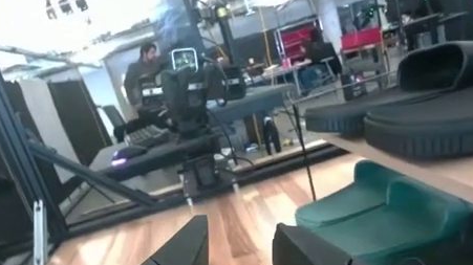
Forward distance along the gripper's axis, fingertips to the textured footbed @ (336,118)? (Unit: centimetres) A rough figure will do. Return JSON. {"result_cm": 25}
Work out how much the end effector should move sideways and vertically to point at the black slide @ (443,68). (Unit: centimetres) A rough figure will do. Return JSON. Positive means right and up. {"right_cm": 23, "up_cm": 3}
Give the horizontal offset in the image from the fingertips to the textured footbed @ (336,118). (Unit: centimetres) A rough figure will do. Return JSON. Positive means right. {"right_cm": 12}
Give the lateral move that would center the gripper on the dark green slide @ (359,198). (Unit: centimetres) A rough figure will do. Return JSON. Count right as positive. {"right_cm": 21}
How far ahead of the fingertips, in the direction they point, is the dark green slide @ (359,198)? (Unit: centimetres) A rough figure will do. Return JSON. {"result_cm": 34}
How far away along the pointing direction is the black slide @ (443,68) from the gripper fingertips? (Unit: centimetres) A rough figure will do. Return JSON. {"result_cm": 27}
